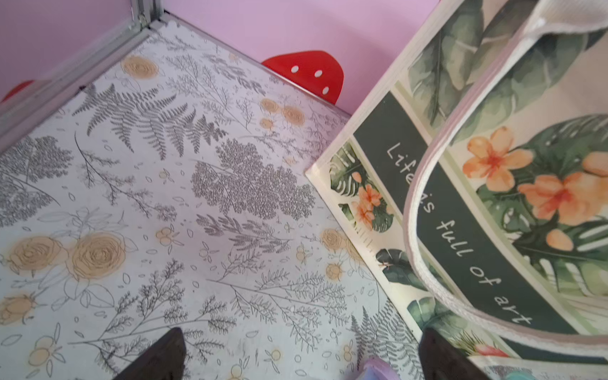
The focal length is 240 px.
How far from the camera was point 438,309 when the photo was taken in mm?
266

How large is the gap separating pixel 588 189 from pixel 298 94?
1.201 ft

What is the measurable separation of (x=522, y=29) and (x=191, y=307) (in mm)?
308

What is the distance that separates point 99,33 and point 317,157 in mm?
333

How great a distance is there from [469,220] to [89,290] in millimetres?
322

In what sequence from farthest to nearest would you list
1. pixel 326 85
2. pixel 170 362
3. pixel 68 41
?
pixel 326 85
pixel 68 41
pixel 170 362

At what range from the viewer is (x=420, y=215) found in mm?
234

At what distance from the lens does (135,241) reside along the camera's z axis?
221 millimetres

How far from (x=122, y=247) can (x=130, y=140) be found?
117mm

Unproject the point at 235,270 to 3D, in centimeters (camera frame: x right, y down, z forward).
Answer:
(-7.0, 7.8, 24.2)

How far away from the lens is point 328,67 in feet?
1.44

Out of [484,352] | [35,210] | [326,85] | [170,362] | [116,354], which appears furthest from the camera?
[326,85]

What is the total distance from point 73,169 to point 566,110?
39.4 centimetres

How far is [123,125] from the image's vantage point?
0.901 feet

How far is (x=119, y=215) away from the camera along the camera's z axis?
8.95 inches

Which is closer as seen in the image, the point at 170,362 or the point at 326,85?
the point at 170,362

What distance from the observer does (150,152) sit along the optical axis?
270 mm

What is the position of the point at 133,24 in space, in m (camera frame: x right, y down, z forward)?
(-0.247, -0.225, 0.359)

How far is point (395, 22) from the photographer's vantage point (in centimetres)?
37.4

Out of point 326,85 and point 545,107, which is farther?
point 326,85

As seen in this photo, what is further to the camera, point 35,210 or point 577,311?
point 35,210

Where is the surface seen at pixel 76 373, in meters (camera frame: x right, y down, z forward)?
(-0.163, 0.123, 0.166)

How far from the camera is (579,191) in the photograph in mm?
151
